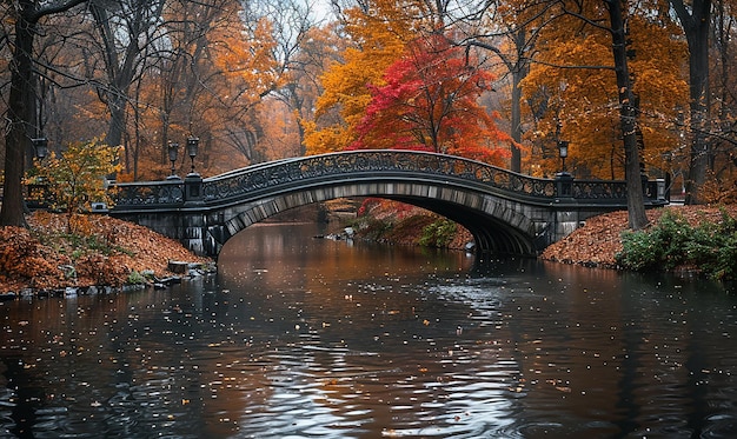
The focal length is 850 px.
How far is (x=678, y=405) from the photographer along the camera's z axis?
26.5 feet

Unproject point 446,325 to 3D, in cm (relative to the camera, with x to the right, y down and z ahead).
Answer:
(119, 160, 1289)

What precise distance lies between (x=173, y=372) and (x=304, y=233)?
3528cm

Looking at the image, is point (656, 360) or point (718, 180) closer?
point (656, 360)

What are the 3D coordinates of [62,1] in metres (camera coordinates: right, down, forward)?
(-7.21, -5.14, 20.08)

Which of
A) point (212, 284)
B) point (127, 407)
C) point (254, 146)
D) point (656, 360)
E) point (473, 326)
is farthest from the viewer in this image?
point (254, 146)

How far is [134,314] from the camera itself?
14.0 metres

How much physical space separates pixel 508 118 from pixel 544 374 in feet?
91.0

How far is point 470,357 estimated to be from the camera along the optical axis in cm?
1039

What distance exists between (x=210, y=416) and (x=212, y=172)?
33.9 meters

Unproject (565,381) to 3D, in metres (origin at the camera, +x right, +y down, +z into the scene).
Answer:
(2.10, 1.73, 9.05)

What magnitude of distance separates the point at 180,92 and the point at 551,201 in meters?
19.2

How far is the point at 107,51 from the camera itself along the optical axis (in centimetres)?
2227

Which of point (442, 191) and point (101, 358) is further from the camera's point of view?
point (442, 191)

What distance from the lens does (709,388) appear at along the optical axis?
8.68 metres

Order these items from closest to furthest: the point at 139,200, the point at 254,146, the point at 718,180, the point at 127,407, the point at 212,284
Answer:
the point at 127,407
the point at 212,284
the point at 139,200
the point at 718,180
the point at 254,146

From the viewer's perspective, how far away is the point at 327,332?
40.3 feet

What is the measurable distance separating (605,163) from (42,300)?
72.2ft

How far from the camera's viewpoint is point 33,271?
54.2 ft

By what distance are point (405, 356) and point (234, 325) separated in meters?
3.61

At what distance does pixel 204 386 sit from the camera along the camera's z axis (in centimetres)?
896

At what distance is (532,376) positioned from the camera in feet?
30.7

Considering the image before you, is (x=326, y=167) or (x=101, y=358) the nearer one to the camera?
(x=101, y=358)
